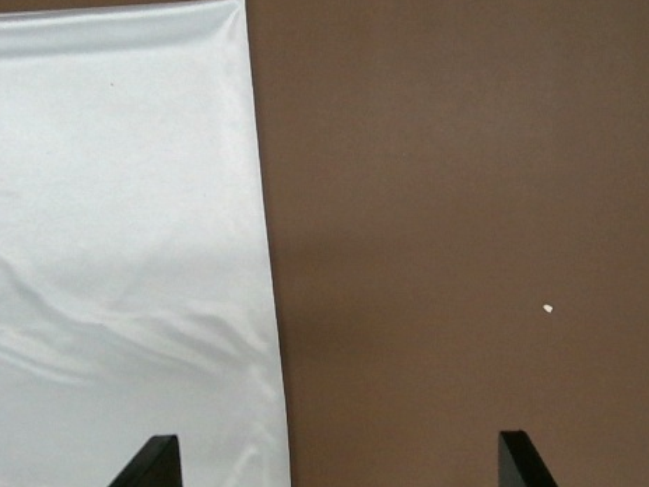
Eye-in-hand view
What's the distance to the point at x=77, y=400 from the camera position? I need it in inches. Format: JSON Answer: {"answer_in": 25}
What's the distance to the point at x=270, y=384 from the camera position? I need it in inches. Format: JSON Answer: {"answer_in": 24}
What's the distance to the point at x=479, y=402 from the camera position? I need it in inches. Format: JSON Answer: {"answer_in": 24}
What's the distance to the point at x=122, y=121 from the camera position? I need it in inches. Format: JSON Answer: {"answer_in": 23}
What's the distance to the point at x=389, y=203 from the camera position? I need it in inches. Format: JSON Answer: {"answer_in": 23}
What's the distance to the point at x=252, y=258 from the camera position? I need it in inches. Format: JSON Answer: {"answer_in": 24}
